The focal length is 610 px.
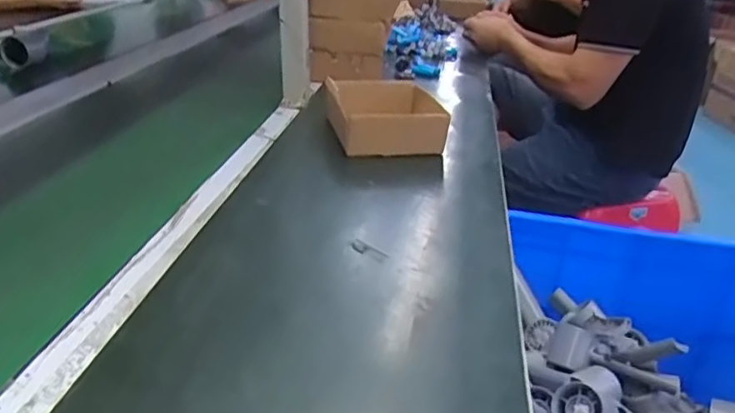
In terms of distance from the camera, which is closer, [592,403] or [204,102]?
[592,403]

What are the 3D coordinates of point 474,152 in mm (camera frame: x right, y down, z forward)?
(140, -70, 801)

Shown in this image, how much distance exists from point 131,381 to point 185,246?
0.177 metres

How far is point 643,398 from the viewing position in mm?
753

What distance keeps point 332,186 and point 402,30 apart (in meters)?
0.671

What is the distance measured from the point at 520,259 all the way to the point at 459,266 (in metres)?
0.360

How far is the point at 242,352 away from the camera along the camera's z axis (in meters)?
0.449

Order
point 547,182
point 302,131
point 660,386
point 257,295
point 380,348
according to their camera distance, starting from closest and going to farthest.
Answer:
point 380,348 → point 257,295 → point 660,386 → point 302,131 → point 547,182

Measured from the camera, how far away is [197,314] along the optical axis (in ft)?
1.596

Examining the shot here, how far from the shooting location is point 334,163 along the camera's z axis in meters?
0.763

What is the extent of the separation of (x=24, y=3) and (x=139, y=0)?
308mm

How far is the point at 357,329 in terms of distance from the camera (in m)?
0.475

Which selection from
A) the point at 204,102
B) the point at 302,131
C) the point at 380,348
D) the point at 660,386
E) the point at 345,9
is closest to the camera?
the point at 380,348

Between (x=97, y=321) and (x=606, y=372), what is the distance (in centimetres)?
58.6

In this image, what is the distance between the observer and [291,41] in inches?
35.74

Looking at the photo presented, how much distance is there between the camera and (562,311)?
904mm

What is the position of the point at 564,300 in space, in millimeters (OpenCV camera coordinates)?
(288, 137, 897)

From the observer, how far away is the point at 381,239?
0.587m

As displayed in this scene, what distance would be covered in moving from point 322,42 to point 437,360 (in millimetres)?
805

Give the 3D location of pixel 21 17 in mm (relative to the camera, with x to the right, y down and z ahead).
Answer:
(-850, -463, 1506)

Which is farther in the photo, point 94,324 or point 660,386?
point 660,386

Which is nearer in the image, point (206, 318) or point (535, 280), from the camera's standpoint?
point (206, 318)

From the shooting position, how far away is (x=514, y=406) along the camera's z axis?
41.9 centimetres
